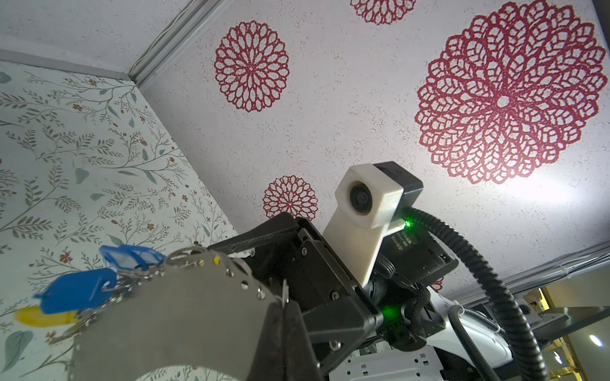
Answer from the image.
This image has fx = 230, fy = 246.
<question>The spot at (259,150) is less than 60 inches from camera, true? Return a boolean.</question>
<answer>True</answer>
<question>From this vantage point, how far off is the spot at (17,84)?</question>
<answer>About 12.0 inches.</answer>
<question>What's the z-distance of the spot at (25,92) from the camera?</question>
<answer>About 12.3 inches.</answer>
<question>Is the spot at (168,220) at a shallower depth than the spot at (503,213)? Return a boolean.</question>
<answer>True</answer>
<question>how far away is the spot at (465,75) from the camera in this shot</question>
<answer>About 22.6 inches.</answer>
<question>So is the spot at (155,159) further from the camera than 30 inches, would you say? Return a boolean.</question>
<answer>False</answer>
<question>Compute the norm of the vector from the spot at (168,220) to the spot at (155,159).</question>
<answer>About 6.0 inches.</answer>
